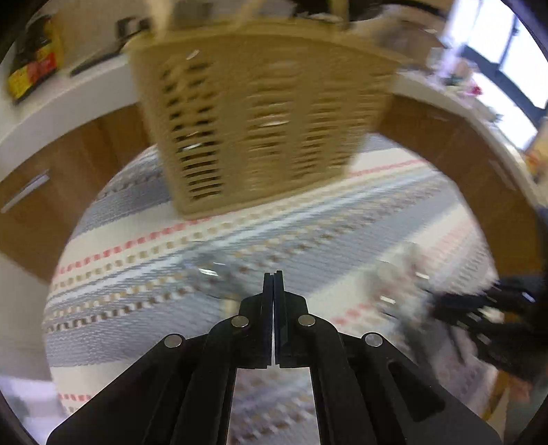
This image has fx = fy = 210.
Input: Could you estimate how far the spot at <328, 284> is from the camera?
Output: 0.166 m
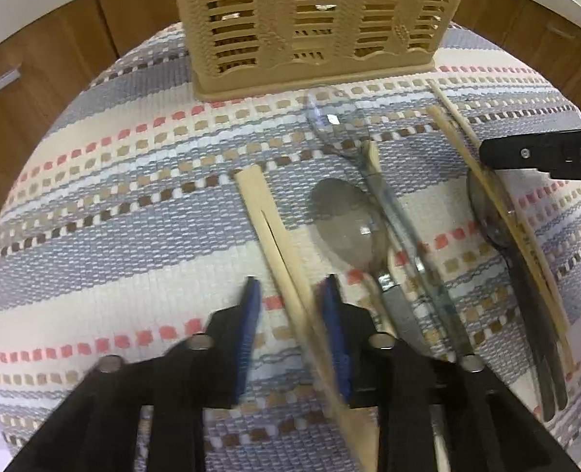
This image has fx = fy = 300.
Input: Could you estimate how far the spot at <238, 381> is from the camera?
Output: 0.075 m
